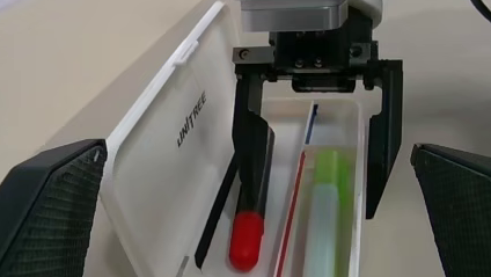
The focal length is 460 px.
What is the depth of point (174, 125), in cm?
23.7
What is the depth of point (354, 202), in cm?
26.6
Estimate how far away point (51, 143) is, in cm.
39.0
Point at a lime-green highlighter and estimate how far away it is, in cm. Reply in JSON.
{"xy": [321, 242], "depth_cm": 24.5}
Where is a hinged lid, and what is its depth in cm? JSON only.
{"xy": [169, 150], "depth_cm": 23.3}
